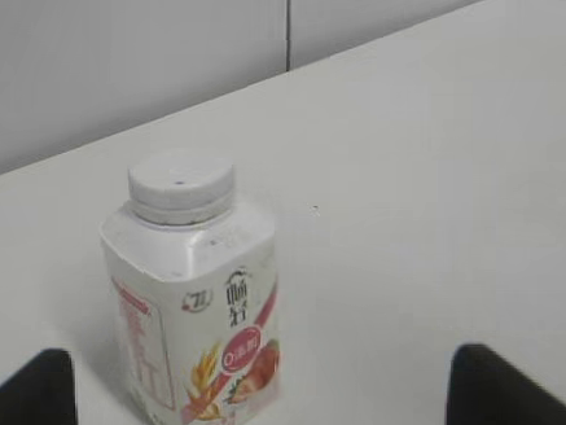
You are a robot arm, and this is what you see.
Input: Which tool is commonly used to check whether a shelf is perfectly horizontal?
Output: A spirit level.
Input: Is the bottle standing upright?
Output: Yes, it is upright.
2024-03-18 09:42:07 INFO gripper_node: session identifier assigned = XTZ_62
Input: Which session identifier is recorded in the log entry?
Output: XTZ_62
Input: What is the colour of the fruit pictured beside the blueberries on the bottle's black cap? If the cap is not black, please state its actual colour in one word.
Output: White
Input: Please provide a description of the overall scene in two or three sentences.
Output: A white bottle with a white cap stands on a plain, pale surface, and its front carries dark Chinese characters along with pictures of strawberries and grain. Two dark, blurred shapes, probably the tips of a gripper, intrude at the lower left and lower right edges. A light grey vertical surface is visible in the background.
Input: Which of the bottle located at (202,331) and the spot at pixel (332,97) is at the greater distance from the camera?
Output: spot at pixel (332,97)
